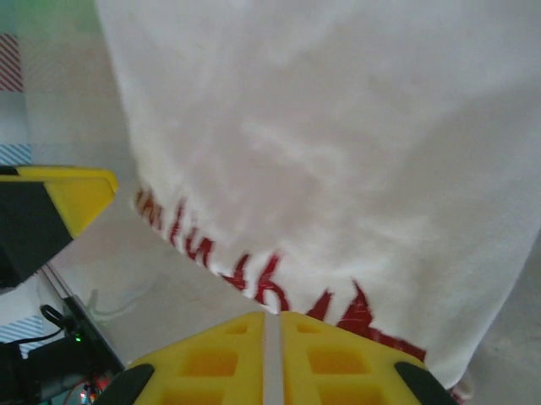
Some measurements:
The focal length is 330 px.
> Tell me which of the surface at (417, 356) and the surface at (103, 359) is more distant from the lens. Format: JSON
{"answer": "surface at (103, 359)"}
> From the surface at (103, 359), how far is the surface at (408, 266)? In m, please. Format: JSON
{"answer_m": 0.408}
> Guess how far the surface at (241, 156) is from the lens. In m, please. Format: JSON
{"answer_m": 0.172}
